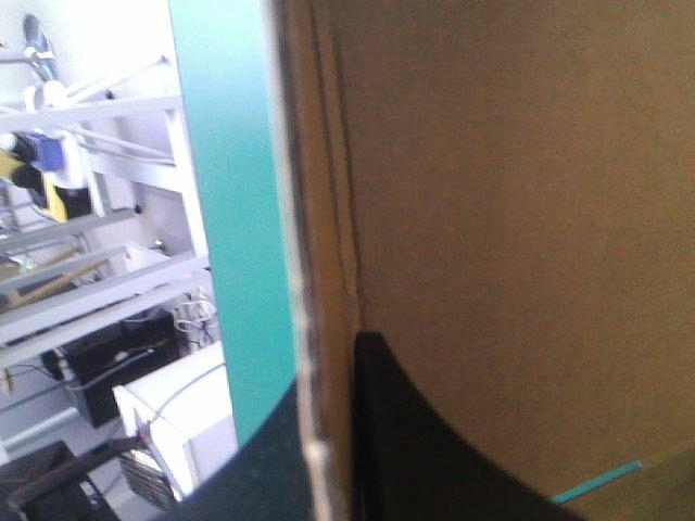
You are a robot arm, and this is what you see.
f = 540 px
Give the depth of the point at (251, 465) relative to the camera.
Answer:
Approximately 0.071m.
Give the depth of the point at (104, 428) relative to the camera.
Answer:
Approximately 2.126m.
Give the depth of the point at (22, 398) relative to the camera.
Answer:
Approximately 2.402m.
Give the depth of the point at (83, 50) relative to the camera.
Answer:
Approximately 2.723m.
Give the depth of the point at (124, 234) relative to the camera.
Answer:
Approximately 3.015m.
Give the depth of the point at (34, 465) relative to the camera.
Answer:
Approximately 1.595m.
